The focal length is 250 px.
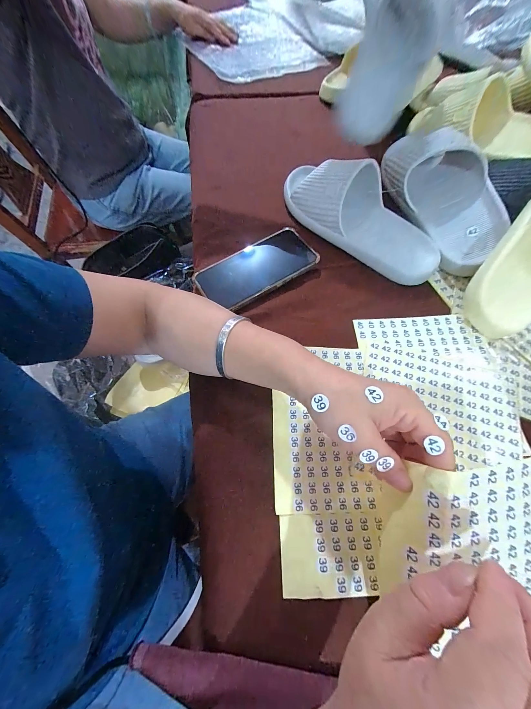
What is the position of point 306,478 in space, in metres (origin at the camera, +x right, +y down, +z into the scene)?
(0.039, 0.120, 0.243)

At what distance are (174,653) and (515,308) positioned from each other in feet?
1.54

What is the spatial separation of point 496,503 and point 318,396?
0.14 meters

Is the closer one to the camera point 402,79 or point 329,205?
point 329,205

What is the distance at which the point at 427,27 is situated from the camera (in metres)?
0.53

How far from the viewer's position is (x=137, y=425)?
468mm

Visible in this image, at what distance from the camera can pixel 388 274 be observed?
347 mm

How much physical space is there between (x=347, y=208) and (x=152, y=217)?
2.216 ft

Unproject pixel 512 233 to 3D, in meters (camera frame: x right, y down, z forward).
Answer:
(0.298, -0.146, 0.302)

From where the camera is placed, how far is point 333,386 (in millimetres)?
184

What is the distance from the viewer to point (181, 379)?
67.1 centimetres

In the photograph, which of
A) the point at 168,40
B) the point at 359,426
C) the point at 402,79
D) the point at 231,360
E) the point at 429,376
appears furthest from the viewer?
the point at 168,40

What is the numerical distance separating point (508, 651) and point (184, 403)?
46.6 cm

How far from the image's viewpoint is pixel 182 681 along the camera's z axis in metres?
0.18

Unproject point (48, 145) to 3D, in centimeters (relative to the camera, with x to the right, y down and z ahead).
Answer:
(-53.5, -51.5, 61.6)

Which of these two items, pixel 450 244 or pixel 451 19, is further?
pixel 451 19

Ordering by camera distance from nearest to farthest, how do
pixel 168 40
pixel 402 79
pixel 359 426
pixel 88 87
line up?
pixel 359 426, pixel 88 87, pixel 402 79, pixel 168 40

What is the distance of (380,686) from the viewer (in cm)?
11.4

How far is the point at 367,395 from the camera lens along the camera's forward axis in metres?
0.18

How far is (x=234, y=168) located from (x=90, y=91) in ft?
1.14

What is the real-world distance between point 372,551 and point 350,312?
0.25 meters

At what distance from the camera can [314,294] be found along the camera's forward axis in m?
0.33

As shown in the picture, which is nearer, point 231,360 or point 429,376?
point 231,360
